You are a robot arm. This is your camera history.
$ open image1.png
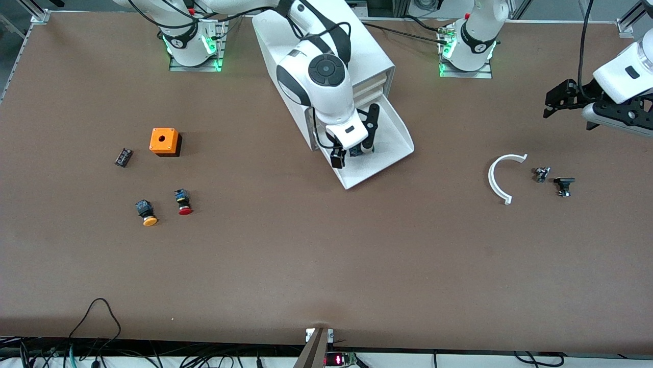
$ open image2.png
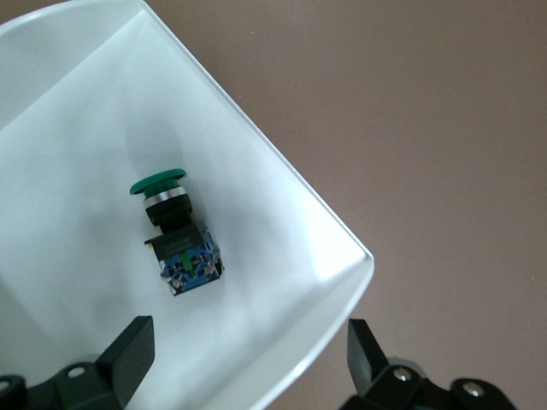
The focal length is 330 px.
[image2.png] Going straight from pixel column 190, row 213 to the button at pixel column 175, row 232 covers 19 millimetres.
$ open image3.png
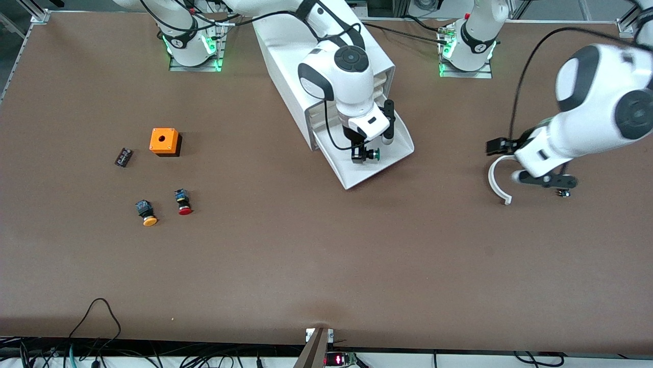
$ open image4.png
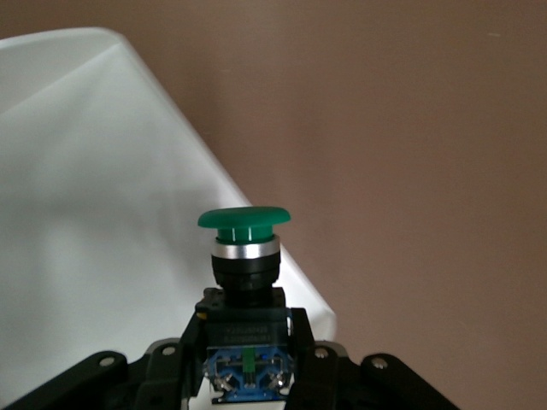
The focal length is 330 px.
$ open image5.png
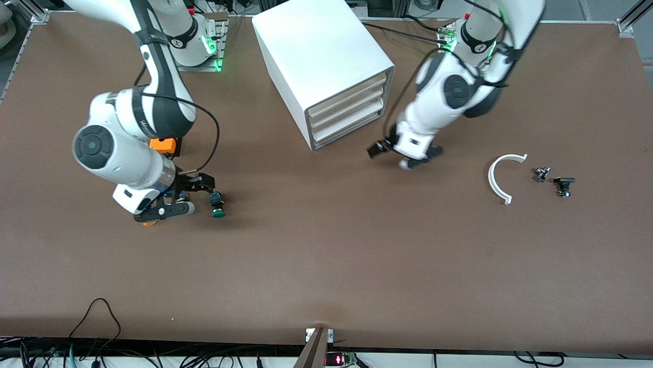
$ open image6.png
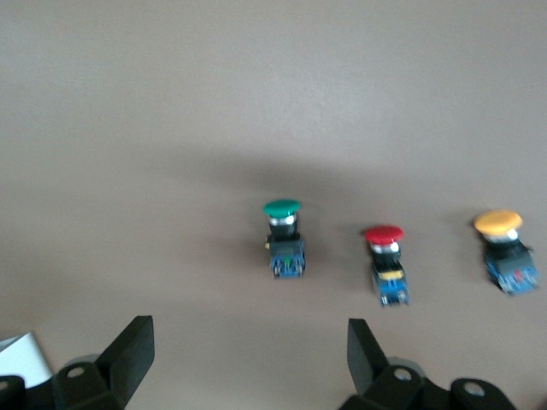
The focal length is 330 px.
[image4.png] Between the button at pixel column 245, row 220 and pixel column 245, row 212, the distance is 10 millimetres.
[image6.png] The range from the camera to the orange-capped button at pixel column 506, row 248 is 326 millimetres.
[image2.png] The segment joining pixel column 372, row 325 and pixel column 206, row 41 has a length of 320 millimetres.
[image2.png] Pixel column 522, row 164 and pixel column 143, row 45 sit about 362 millimetres from each other.
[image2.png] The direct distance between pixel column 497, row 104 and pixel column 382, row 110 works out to 114 millimetres.
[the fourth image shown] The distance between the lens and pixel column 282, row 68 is 274 millimetres.
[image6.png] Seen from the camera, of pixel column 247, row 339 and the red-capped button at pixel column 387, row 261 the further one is pixel column 247, row 339.
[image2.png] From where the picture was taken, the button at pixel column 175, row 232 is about 211 millimetres away.
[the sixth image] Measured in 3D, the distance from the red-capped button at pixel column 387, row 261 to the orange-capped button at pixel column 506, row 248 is 117 millimetres.
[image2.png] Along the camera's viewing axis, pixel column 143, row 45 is 252 millimetres out.
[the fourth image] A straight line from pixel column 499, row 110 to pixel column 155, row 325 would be 354 millimetres long.
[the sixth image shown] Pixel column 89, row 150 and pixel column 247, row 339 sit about 283 millimetres from each other.
